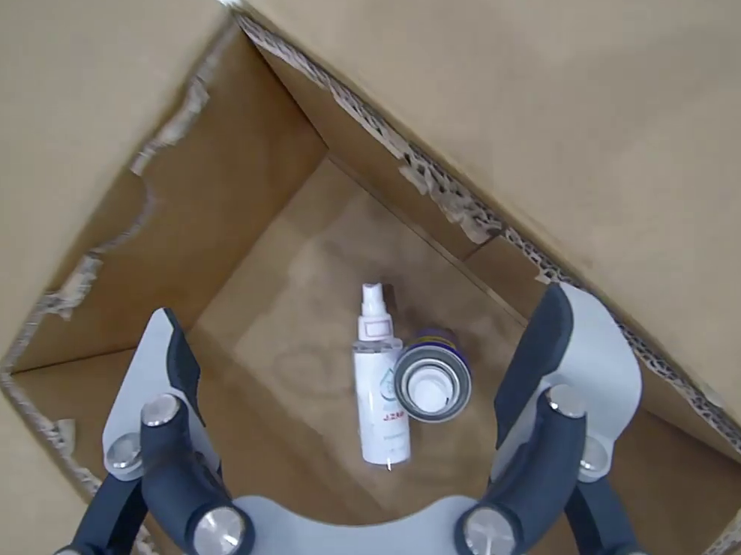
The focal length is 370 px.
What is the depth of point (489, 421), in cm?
28.5
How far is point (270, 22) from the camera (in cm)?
15.8
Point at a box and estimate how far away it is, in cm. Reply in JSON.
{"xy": [487, 97], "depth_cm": 13.7}
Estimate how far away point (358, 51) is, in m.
0.148
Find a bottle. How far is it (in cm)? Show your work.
Position in the image: (384, 424)
Edges: (372, 284), (387, 466)
Size in pixels = sqrt((387 - 372)^2 + (466 - 284)^2) = 183 px
True size: about 13.1 cm
Depth = focal length * true size / size in pixels = 370 * 13.1 / 183 = 26.5 cm
